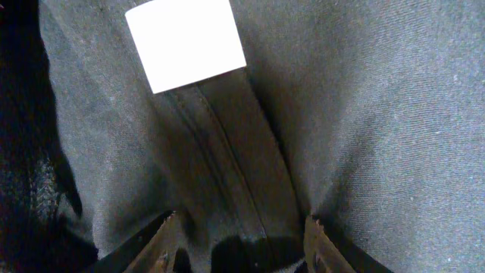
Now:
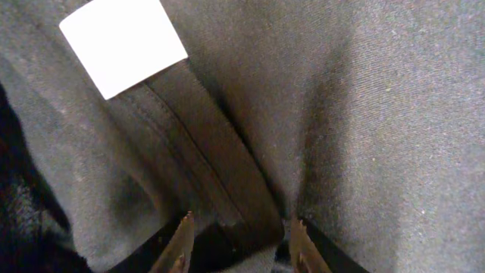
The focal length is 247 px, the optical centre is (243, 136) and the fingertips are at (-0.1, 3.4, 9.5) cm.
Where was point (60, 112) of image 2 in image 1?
[108, 99]
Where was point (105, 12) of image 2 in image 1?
[172, 8]
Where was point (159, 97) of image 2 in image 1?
[207, 100]
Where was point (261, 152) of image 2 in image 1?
[300, 172]
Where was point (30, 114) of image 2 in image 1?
[69, 93]
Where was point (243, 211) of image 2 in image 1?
[267, 226]
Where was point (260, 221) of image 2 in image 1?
[282, 239]
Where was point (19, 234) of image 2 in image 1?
[36, 214]
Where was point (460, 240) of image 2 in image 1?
out of view
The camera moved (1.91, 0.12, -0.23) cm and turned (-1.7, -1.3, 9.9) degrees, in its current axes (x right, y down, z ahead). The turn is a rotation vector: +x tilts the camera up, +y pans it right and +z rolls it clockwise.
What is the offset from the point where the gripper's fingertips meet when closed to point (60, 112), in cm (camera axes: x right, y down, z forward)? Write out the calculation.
Match in image 1: (108, 99)
Lens distortion: small
Corrected for the turn = (108, 99) rotated by (1.7, 1.3, -9.9) degrees = (110, 115)
Parallax in x = 110 - 60 = 50 px
Pixels from centre = 110 - 243 = -133 px
Depth = (focal length · move right - pixels from centre · move ahead) / parallax = (247 · 1.91 - (-133) · (-0.23)) / 50 = (471.77 - 30.59) / 50 = 441.18 / 50 = 8.8 cm
Right of the camera = (x - centre x) · depth / focal length = (60 - 243) · 8.8 / 247 = -6.5 cm
Down from the camera = (y - centre y) · depth / focal length = (112 - 136) · 8.8 / 247 = -0.9 cm
From the fingertips = (right, down, depth) - fingertips = (-6.5, -0.9, 8.8) - (-0.1, 3.4, 9.5) = (-6.4, -4.3, -0.7) cm
Between the fingers? no
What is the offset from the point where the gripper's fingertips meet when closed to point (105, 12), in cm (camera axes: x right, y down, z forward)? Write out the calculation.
Match in image 1: (172, 8)
Lens distortion: small
Corrected for the turn = (172, 8) rotated by (1.7, 1.3, -9.9) degrees = (155, 13)
Parallax in x = 155 - 105 = 50 px
Pixels from centre = 155 - 243 = -88 px
Depth = (focal length · move right - pixels from centre · move ahead) / parallax = (247 · 1.91 - (-88) · (-0.23)) / 50 = (471.77 - 20.24) / 50 = 451.53 / 50 = 9.0 cm
Right of the camera = (x - centre x) · depth / focal length = (105 - 243) · 9.0 / 247 = -5.0 cm
Down from the camera = (y - centre y) · depth / focal length = (12 - 136) · 9.0 / 247 = -4.5 cm
From the fingertips = (right, down, depth) - fingertips = (-5.0, -4.5, 9.0) - (-0.1, 3.4, 9.5) = (-4.9, -7.9, -0.5) cm
Between the fingers? no
